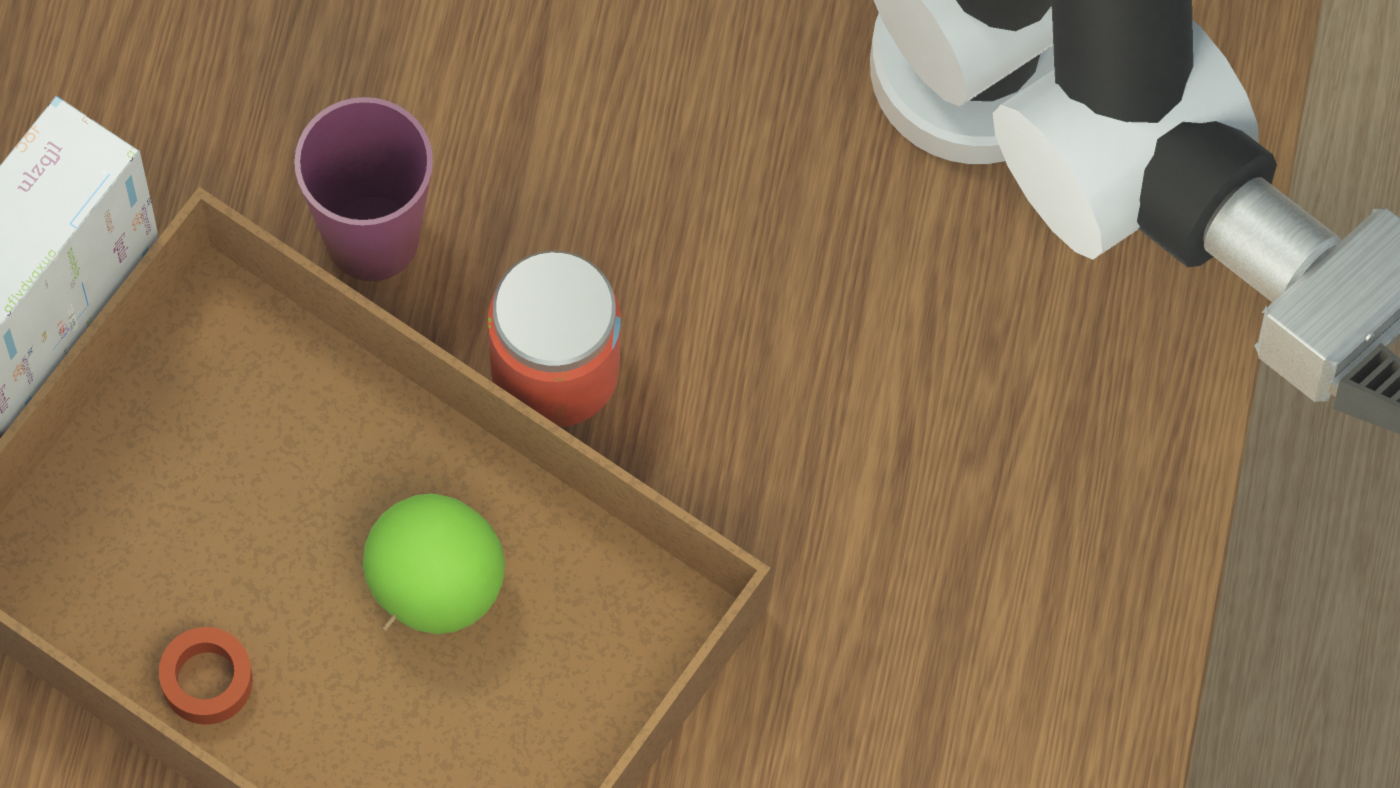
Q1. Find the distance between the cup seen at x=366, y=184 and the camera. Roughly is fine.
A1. In this image, the depth of the cup seen at x=366, y=184 is roughly 9 feet.

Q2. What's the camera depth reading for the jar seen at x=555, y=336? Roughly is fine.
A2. In camera coordinates, the jar seen at x=555, y=336 has a depth of 9 feet.

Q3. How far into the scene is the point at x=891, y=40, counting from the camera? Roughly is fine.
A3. From where the picture was taken, the point at x=891, y=40 is about 9 feet away.

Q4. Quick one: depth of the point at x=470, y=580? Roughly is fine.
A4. The point at x=470, y=580 appears at a camera distance of 9 feet.

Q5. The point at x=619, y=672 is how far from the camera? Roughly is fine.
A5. Along the camera's viewing axis, the point at x=619, y=672 is 9 feet out.

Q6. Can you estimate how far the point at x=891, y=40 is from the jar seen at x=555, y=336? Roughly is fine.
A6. Straight-line distance, the jar seen at x=555, y=336 to the point at x=891, y=40: 1 foot.

